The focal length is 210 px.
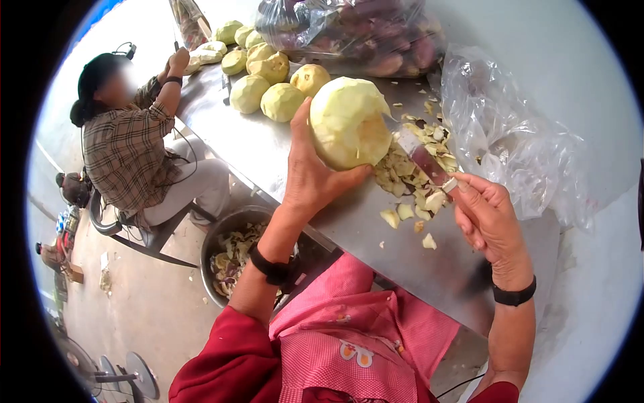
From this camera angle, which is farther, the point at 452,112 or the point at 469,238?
the point at 452,112

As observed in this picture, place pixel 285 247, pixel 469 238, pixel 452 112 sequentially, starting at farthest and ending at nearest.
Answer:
pixel 452 112 > pixel 285 247 > pixel 469 238

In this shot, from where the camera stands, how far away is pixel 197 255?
1.05 m

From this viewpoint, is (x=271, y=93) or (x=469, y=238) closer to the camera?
(x=469, y=238)

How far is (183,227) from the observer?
3.749 feet

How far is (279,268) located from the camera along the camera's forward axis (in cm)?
27.6

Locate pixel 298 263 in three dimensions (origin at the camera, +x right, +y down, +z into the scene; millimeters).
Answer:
(-69, 92, 318)

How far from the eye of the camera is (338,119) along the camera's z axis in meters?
0.22

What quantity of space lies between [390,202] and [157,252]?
1097 millimetres

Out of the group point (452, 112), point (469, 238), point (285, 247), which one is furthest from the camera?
point (452, 112)

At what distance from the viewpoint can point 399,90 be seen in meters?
0.45

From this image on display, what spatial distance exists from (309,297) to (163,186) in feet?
2.42

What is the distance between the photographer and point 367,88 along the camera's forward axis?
0.22 meters

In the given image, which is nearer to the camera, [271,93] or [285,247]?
[285,247]

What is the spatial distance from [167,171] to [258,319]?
782 millimetres

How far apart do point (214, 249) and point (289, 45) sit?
3.557 ft

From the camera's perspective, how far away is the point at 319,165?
24.5 centimetres

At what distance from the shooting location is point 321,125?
0.748 feet

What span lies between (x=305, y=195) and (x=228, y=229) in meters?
0.97

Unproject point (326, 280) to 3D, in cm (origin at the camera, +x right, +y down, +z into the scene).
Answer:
(-3.4, 17.7, 46.7)

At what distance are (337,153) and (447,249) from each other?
8.34 inches

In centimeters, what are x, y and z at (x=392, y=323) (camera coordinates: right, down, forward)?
(12.4, 28.4, 43.1)

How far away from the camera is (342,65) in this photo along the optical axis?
39.8 cm
